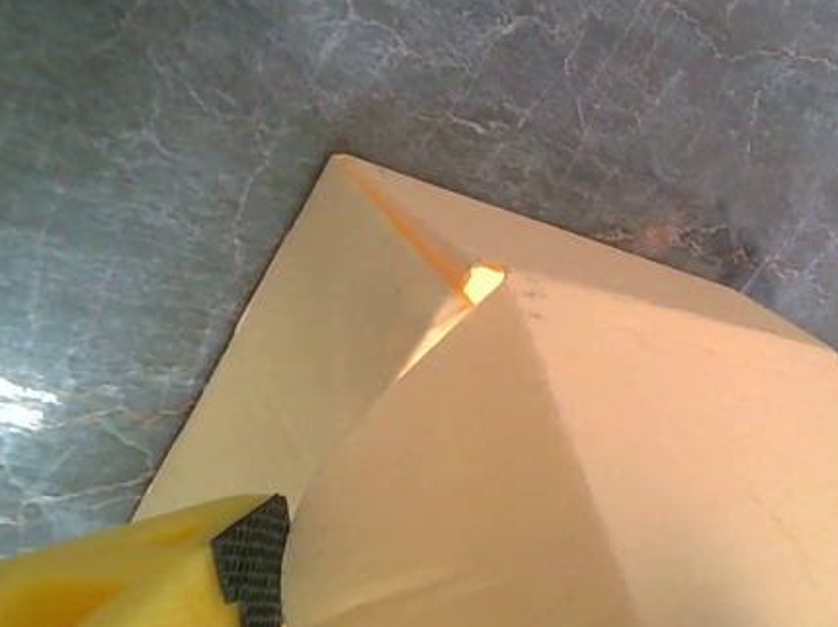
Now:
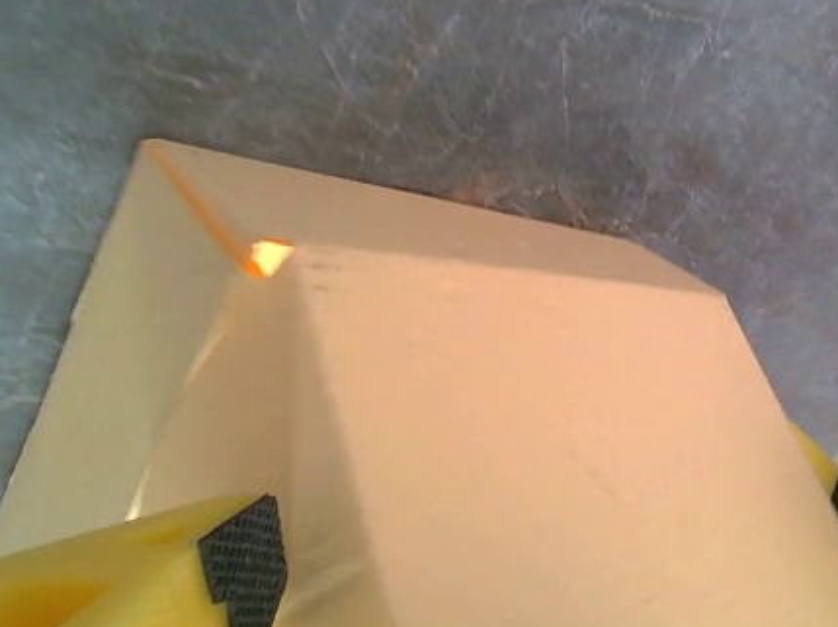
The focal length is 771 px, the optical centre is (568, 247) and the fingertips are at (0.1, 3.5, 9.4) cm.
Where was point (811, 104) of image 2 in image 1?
out of view
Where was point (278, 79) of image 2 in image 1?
[538, 125]
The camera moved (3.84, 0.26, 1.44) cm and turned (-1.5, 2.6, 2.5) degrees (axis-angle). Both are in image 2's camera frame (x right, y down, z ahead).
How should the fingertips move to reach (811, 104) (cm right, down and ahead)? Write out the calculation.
Match in image 1: out of view, so can't triangulate
Depth by eye ≈ 28.3 cm
Right of the camera = (x − centre x) × depth ÷ focal length = (811 − 568) × 28.3 ÷ 771 = 8.9 cm
Down from the camera = (y − centre y) × depth ÷ focal length = (104 − 247) × 28.3 ÷ 771 = -5.2 cm
Offset = (right, down, depth) − fingertips = (8.9, -5.2, 28.3) − (0.1, 3.5, 9.4) = (8.8, -8.7, 18.9) cm
Between the fingers? no
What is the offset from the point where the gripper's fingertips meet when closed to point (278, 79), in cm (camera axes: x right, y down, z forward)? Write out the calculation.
Match in image 1: (538, 125)
Lens distortion: small
Corrected for the turn = (538, 125) rotated by (1.5, -2.6, -2.5) degrees = (497, 106)
Shift in x = 497 − 278 = 219 px
Pixels from centre = 497 − 568 = -71 px
Depth = (focal length × move right − pixels from centre × move ahead) ÷ shift = (771 × 3.84 − (-71) × 1.44) ÷ 219 = (2960.64 − (-102.24)) ÷ 219 = 3062.88 ÷ 219 = 14.0 cm
Right of the camera = (x − centre x) × depth ÷ focal length = (278 − 568) × 14.0 ÷ 771 = -5.3 cm
Down from the camera = (y − centre y) × depth ÷ focal length = (79 − 247) × 14.0 ÷ 771 = -3.1 cm
Offset = (right, down, depth) − fingertips = (-5.3, -3.1, 14.0) − (0.1, 3.5, 9.4) = (-5.4, -6.6, 4.6) cm
Between the fingers? no
